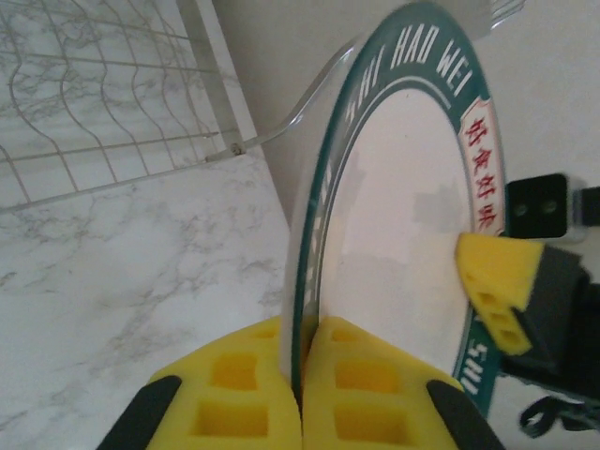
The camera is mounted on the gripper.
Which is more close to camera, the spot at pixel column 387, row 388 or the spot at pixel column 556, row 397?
The spot at pixel column 387, row 388
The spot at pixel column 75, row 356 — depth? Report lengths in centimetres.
32.3 cm
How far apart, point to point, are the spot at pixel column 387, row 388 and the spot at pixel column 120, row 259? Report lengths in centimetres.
36.9 cm
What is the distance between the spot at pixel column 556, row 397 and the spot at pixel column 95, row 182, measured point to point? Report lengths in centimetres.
41.5 cm
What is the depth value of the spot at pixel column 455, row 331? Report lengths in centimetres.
17.4 cm
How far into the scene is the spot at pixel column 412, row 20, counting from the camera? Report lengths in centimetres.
10.0 cm
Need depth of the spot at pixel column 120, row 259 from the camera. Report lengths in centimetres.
37.6 cm
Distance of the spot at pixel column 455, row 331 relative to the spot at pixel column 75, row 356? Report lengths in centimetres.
31.8 cm
